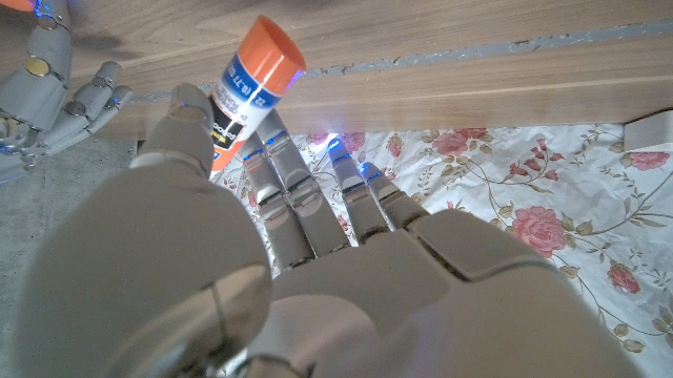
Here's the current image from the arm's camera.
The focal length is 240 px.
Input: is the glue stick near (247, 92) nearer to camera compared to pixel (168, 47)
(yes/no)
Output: yes
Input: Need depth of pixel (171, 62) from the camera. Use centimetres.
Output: Close to 28.2 cm.
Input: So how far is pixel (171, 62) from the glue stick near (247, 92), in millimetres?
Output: 254 mm
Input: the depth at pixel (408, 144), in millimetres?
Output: I'd say 493 mm.
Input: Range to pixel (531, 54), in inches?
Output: The camera is 9.0 in from pixel (531, 54).
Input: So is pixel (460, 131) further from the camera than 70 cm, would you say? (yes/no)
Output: no
